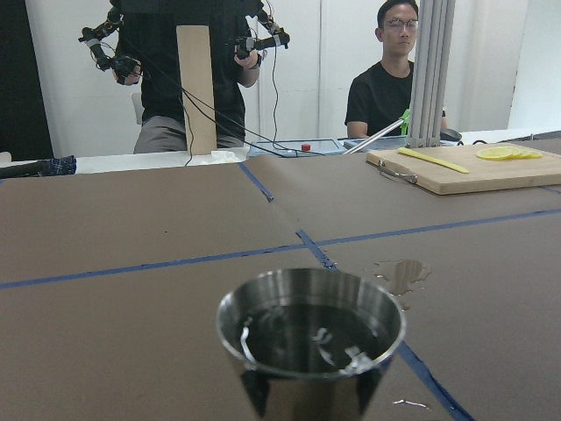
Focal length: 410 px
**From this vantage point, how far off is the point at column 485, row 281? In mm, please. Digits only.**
351

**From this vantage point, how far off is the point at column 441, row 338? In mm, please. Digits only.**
280

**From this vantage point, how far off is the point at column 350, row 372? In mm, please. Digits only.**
93

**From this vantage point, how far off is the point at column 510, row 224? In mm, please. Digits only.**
471

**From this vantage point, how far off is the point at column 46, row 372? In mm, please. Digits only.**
253

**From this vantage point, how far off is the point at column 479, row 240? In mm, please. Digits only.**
432

